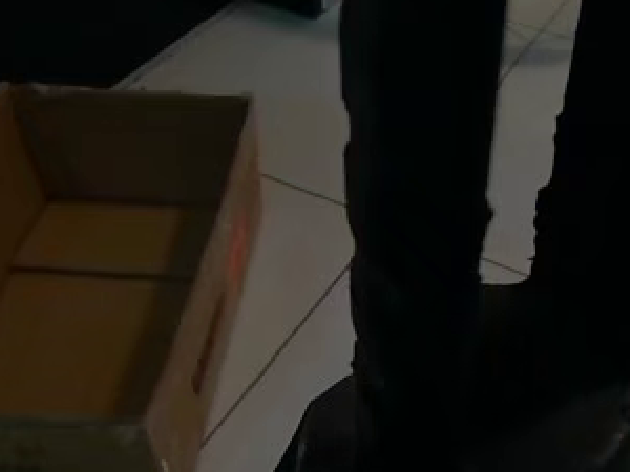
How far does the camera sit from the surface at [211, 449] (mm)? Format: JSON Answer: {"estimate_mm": 861}
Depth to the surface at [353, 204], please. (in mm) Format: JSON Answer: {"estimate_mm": 58}
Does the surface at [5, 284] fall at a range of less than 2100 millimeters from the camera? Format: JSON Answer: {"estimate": true}
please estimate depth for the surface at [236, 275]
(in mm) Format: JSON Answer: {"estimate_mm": 963}
